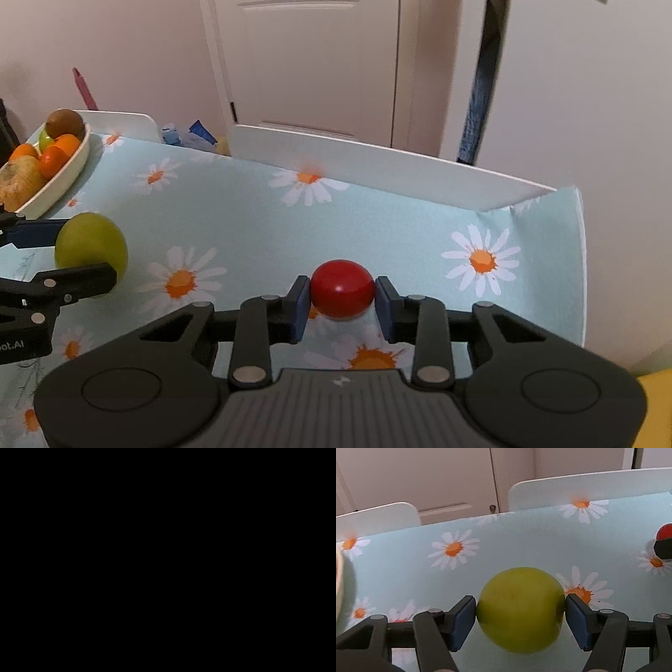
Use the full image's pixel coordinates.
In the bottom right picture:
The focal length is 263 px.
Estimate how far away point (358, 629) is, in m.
0.081
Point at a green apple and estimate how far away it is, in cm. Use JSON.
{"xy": [521, 609], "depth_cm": 13.2}
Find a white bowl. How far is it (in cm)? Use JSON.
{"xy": [338, 585], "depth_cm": 18.9}
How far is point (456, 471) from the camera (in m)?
1.169
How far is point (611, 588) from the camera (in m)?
0.214
